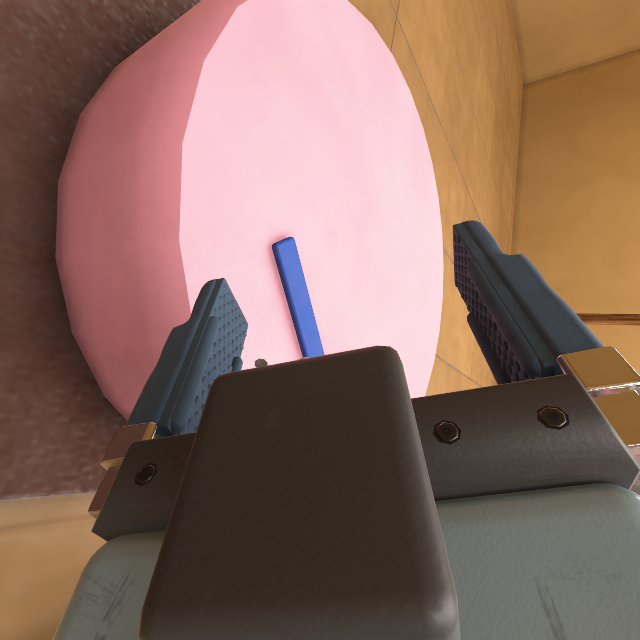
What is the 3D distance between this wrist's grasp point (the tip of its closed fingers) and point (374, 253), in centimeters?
38.3

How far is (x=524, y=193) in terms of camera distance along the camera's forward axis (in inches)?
114.95

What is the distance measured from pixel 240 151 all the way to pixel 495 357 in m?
0.283

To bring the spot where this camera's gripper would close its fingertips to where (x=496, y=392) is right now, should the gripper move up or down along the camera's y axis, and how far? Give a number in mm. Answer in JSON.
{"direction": "down", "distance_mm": 31}

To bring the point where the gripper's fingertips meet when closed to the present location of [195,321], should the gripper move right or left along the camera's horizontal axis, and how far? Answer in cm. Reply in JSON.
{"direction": "left", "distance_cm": 5.4}

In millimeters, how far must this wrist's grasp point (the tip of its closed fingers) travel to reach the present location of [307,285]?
242

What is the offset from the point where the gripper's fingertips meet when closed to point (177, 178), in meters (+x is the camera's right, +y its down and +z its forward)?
(-0.114, -0.087, 0.112)

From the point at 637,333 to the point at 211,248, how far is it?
2.879 metres

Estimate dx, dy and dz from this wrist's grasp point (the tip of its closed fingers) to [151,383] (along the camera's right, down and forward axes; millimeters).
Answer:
(-61, 37, -44)

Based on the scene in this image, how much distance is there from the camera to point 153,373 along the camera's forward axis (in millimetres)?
117

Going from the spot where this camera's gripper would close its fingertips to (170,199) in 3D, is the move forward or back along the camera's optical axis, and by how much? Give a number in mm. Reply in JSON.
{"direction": "forward", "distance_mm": 112}

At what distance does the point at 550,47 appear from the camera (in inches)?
112.37

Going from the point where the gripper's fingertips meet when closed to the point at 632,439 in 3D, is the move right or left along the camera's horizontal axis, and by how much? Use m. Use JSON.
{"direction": "right", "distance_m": 0.048}

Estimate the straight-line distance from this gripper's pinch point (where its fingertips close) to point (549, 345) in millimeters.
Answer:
88

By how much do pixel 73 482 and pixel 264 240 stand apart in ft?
1.042

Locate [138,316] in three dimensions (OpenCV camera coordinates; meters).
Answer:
(-0.145, -0.003, 0.291)

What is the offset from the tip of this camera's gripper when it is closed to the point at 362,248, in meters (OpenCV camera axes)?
(0.049, -0.080, 0.339)

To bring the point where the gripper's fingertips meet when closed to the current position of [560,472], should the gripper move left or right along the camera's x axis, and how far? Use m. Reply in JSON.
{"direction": "right", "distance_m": 0.028}

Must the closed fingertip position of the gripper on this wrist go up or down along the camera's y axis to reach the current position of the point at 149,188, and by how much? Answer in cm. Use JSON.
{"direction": "up", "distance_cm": 8.0}

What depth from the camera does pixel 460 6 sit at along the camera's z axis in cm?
155.7
